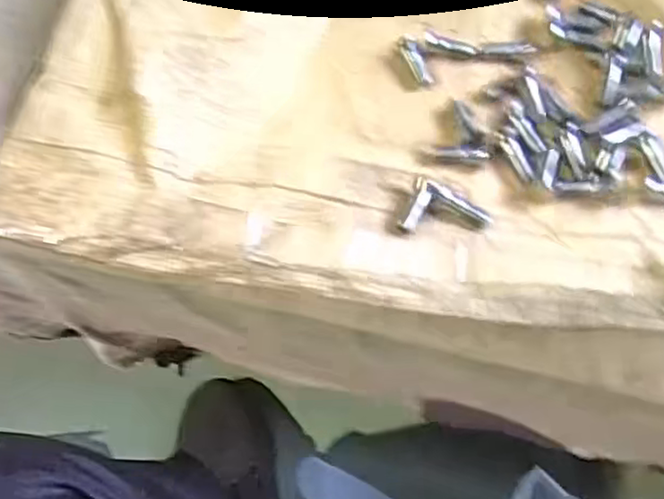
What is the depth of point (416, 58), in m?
0.468
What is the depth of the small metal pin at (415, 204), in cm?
42.0
